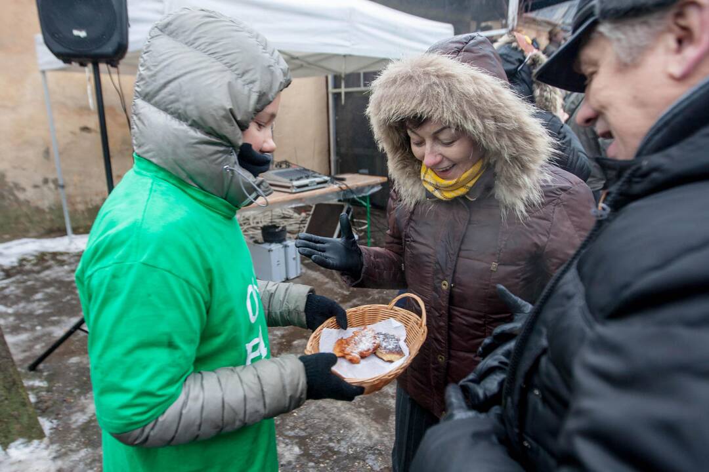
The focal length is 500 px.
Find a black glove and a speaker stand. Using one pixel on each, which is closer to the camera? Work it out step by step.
Black glove: at (506, 328), depth ≈ 82.1 cm
Speaker stand: at (109, 189), depth ≈ 185.0 cm
Comparison: 82.1 < 185.0
Closer: black glove
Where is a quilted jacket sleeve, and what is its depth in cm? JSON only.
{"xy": [225, 402], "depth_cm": 72.6}
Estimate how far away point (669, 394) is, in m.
0.418
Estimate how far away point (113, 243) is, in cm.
67.7
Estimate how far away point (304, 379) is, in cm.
80.2
